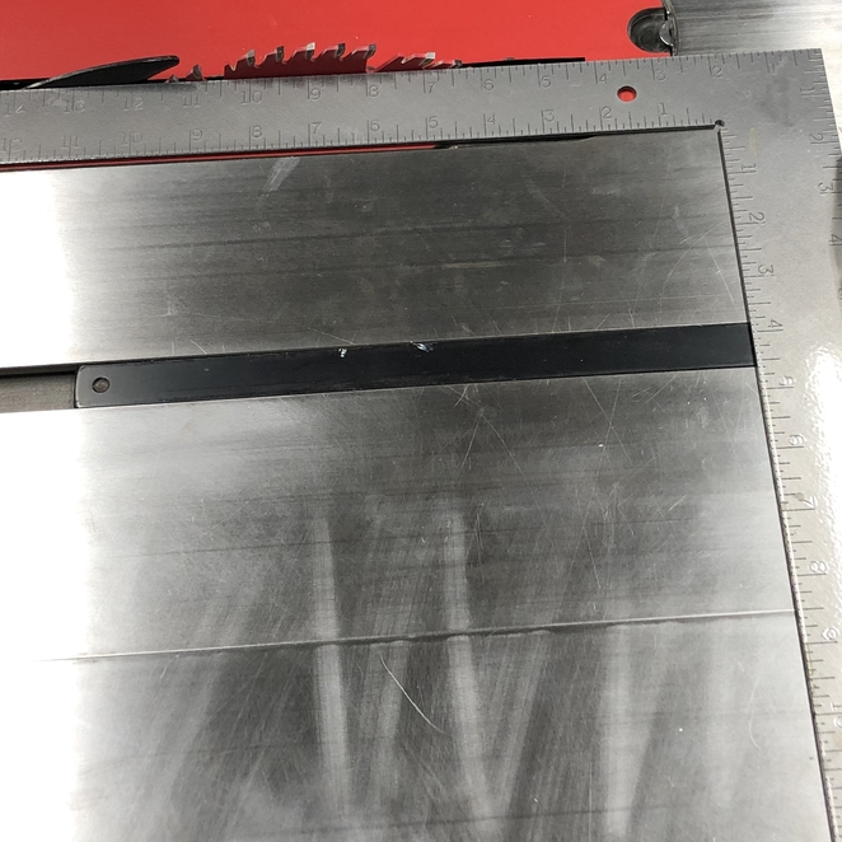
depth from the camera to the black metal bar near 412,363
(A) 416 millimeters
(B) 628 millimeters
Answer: (B) 628 millimeters
